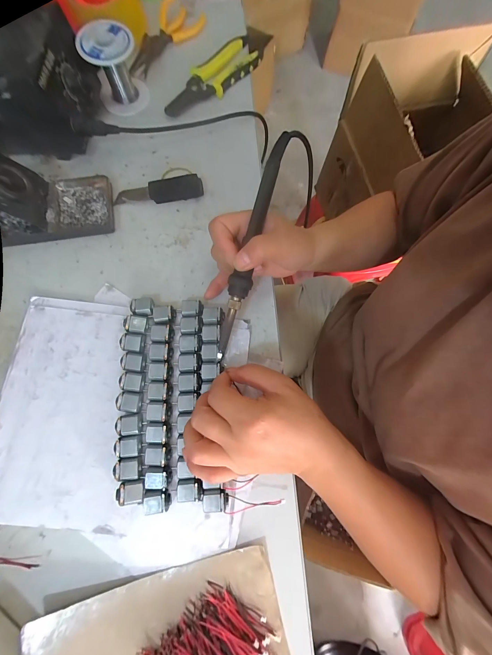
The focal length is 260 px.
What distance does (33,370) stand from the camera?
0.27 m

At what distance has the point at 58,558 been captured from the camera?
0.24 meters

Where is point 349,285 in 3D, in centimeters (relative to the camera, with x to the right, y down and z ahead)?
(17.5, -7.1, 44.5)

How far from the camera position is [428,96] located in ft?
1.63

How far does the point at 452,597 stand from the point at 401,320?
211 millimetres

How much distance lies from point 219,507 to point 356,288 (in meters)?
0.36

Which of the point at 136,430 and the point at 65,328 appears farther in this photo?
the point at 65,328

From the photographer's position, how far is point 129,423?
250 millimetres

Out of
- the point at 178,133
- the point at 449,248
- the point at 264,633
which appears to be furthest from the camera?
the point at 178,133

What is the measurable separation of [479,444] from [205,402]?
190 millimetres

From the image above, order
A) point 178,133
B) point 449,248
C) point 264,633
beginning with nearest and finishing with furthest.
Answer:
point 449,248 → point 264,633 → point 178,133

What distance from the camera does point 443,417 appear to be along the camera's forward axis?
0.19 metres

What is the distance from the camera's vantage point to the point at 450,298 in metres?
0.20

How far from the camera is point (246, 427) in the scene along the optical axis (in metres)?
0.19

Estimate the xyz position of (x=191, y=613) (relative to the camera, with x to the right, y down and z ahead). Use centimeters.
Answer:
(-4.8, 24.9, 22.8)

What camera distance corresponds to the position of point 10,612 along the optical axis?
228 millimetres

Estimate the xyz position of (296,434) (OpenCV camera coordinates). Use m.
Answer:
(0.040, 0.084, 0.203)

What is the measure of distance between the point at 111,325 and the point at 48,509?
18.1 centimetres

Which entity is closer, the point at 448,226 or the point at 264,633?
the point at 448,226

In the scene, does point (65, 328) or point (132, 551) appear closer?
point (132, 551)

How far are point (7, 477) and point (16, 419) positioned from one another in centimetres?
5.1

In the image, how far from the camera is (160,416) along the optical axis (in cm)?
25.0

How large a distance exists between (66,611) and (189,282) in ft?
1.03
